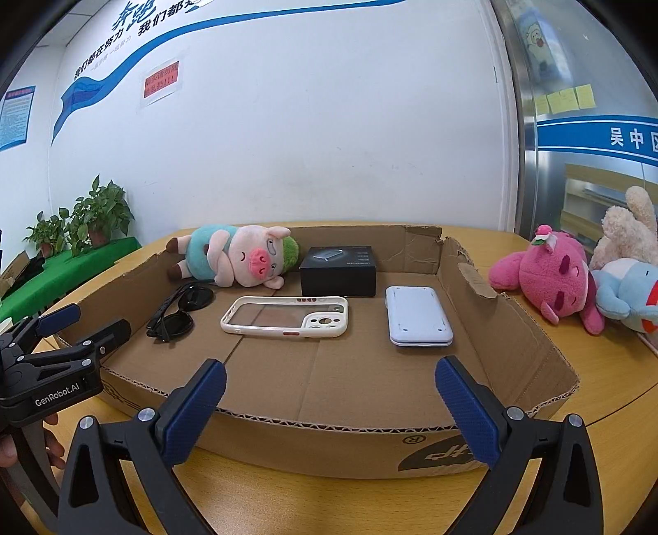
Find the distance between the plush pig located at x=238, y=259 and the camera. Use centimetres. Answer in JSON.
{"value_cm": 32.2}

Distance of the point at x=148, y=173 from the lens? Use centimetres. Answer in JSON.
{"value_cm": 74.3}

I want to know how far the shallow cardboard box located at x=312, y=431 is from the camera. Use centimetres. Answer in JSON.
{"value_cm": 10.0}

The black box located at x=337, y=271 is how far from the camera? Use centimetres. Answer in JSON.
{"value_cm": 29.1}

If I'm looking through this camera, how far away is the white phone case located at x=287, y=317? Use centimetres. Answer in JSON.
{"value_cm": 27.2}

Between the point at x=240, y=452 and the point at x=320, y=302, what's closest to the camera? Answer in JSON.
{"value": "point at x=240, y=452"}

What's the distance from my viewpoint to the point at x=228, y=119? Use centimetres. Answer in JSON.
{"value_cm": 66.9}

